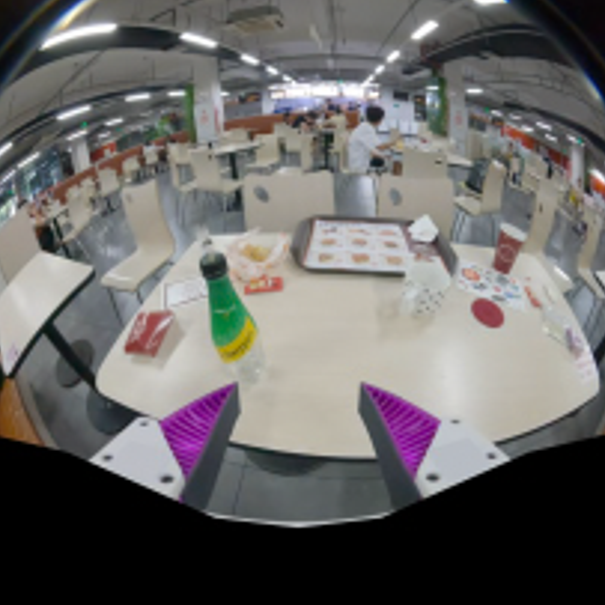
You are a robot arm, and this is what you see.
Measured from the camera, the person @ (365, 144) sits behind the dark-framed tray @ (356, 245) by 1.4 meters.
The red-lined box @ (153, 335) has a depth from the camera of 0.4 meters.
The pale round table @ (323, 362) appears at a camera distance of 0.4 meters.
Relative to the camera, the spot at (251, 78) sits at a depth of 5.2 meters.
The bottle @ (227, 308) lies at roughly 0.3 meters from the camera.
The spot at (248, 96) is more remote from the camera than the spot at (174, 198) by 2.0 meters.
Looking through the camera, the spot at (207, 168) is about 2.0 meters away.
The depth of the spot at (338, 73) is 5.1 meters.
